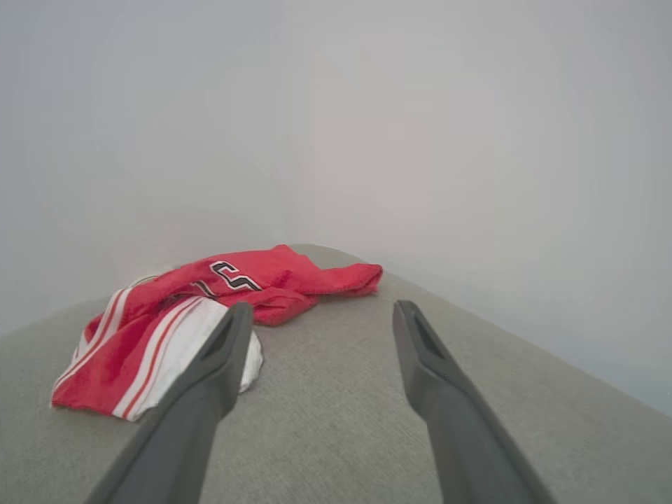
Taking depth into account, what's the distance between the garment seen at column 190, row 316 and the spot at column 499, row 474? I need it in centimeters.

About 33.1 cm.

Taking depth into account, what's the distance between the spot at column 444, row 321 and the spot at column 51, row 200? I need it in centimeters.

About 86.1 cm.

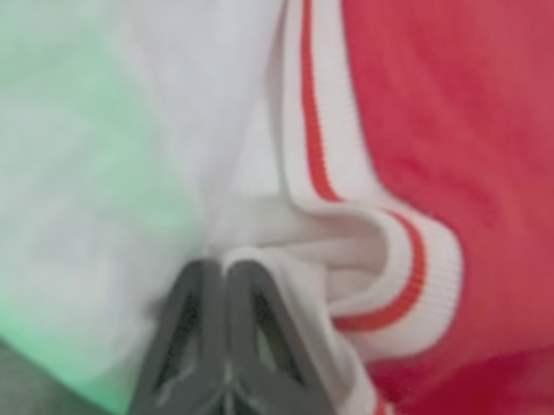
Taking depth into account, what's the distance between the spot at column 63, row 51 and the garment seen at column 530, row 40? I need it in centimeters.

About 13.7 cm.

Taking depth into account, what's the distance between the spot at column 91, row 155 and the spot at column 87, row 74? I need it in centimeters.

About 1.1 cm.

